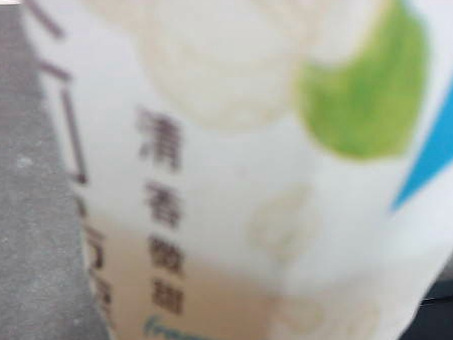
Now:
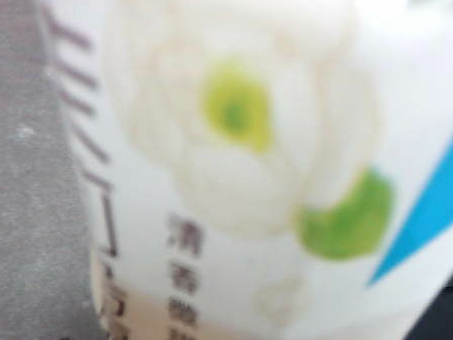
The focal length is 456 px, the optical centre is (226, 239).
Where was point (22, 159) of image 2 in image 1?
[21, 188]
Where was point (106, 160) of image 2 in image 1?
moved
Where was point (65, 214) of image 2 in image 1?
[60, 239]
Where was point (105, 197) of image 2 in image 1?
moved
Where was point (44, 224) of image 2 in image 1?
[40, 249]
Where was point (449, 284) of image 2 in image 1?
hidden
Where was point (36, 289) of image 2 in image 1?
[32, 308]
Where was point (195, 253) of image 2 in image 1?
moved
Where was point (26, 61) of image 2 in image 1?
[25, 95]
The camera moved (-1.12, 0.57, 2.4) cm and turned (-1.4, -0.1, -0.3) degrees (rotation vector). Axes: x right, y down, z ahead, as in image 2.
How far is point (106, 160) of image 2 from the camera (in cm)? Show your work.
Same point in image 1: it moved, so can't triangulate
Depth ≈ 5.3 cm
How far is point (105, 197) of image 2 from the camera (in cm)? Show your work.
Same point in image 1: it moved, so can't triangulate
Depth ≈ 5.6 cm
